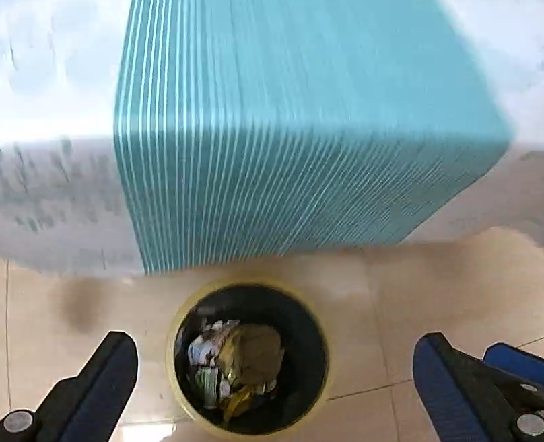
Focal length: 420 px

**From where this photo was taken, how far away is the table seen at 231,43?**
20.7 cm

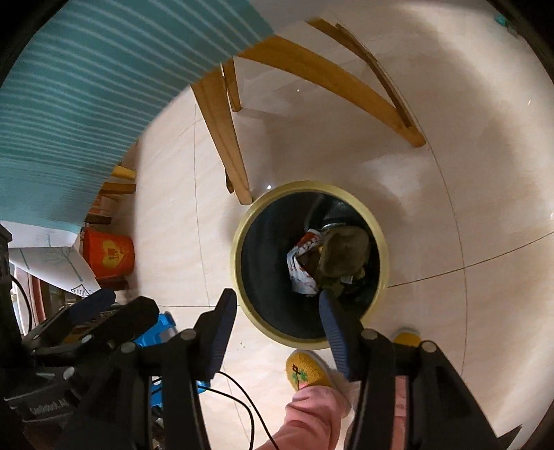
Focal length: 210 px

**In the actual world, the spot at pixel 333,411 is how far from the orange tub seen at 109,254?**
116.9 cm

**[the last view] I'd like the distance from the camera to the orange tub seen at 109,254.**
85.0 cm

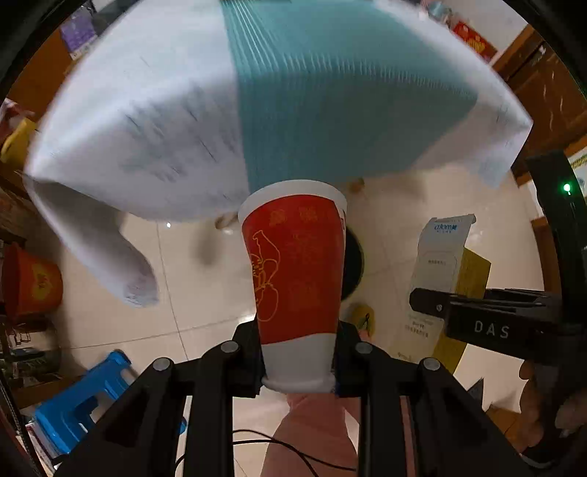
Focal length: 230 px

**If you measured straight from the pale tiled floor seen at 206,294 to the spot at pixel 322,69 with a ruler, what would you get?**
69.2 cm

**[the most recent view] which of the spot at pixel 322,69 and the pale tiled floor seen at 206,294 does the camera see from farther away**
the pale tiled floor seen at 206,294

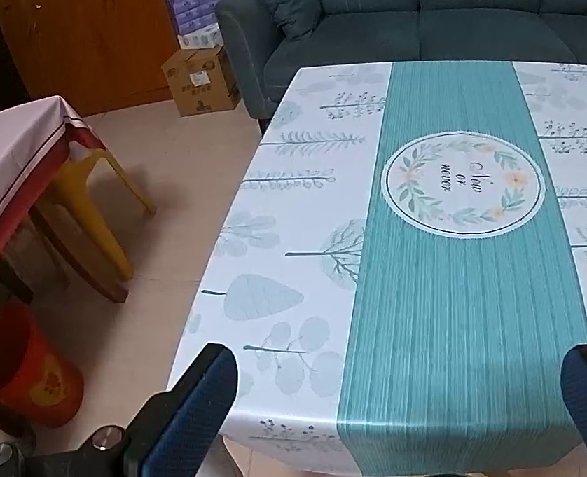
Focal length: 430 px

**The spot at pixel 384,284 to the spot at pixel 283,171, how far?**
23.3 cm

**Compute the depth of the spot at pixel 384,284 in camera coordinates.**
41.8 cm

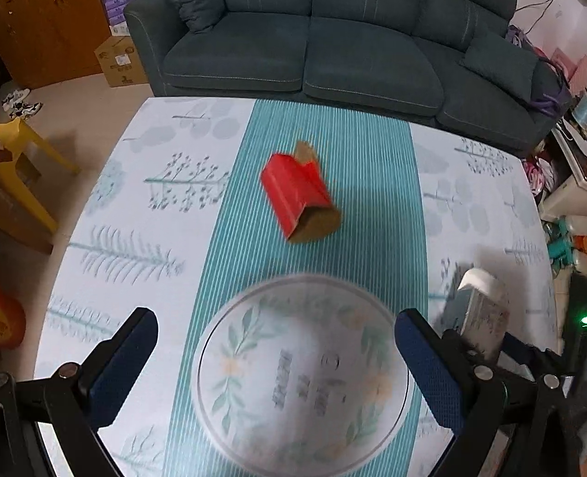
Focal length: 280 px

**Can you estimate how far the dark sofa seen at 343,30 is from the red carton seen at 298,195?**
125.4 cm

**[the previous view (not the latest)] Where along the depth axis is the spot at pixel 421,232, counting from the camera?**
45.0 cm

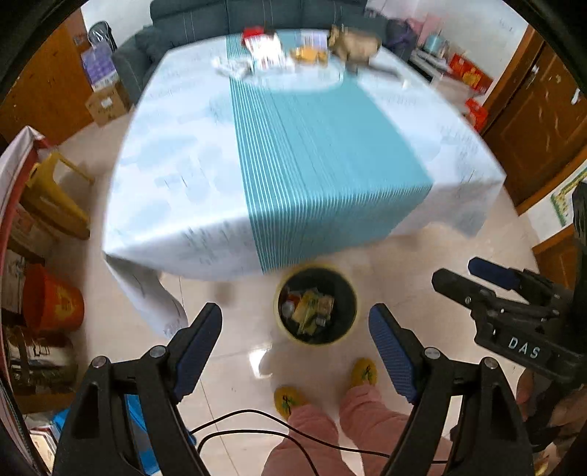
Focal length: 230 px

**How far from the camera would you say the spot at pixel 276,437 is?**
62.7 cm

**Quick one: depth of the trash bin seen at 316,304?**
75.0 cm

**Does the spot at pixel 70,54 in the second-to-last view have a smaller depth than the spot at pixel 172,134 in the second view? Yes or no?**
no

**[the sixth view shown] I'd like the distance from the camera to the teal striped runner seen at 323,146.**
24.1 cm

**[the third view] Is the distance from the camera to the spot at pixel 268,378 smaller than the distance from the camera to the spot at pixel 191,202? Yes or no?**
yes

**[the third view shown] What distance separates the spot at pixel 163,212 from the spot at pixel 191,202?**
3.9 cm

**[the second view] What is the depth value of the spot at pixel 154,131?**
99.7 cm

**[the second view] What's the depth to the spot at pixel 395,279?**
41.8 cm

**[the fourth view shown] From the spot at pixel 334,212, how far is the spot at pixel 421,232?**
10.6 cm

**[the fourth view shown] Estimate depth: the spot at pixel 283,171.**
57.8 cm

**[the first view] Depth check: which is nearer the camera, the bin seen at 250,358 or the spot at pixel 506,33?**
the spot at pixel 506,33

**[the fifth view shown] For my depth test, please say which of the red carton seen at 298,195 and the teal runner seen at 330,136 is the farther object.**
the teal runner

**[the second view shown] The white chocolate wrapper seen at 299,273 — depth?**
41.1 cm

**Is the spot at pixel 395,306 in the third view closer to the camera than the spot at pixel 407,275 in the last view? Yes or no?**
yes

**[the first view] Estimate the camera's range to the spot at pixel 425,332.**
85.0 cm

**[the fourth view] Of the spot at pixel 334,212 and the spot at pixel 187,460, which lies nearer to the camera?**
the spot at pixel 187,460

